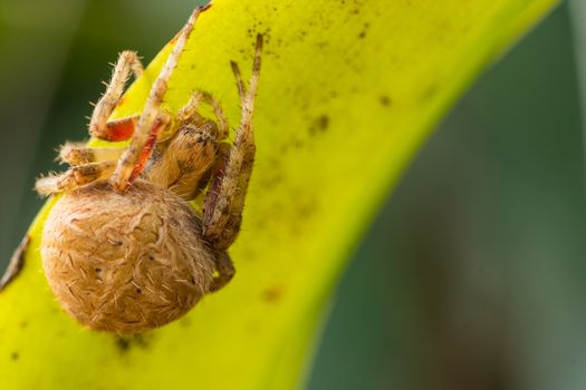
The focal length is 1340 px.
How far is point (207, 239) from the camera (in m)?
0.078
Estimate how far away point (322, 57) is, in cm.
6.9
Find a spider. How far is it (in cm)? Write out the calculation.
Location: (145, 203)
Edge pixels: (92, 328), (205, 7)
Apparent size = sqrt((205 - 92)^2 + (328 - 7)^2) = 340 px
Real size: about 1.9 cm
Depth = focal length * real size / apparent size = 1340 * 1.9 / 340 = 7.5 cm
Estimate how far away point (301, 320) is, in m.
0.074
